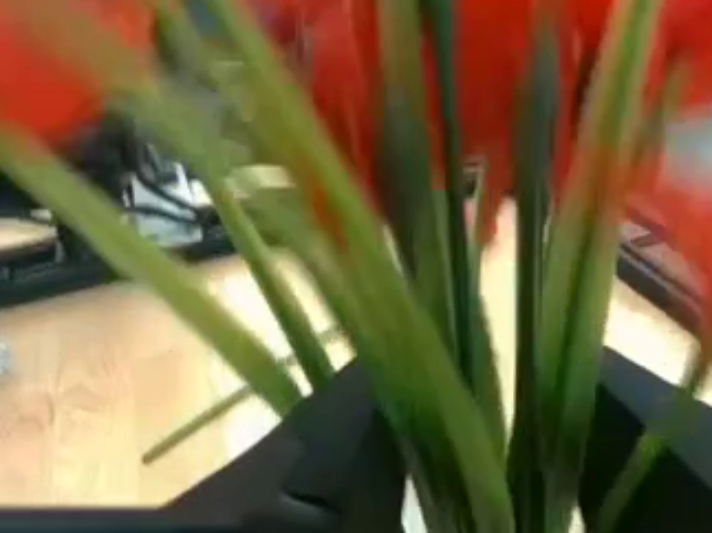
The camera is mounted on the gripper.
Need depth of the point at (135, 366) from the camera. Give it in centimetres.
about 49.8 centimetres
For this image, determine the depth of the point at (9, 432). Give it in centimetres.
about 45.3 centimetres
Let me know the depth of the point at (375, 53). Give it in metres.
about 0.078 metres
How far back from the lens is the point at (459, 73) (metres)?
about 0.079 metres
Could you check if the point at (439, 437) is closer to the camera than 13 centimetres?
yep
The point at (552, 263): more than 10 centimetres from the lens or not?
nope
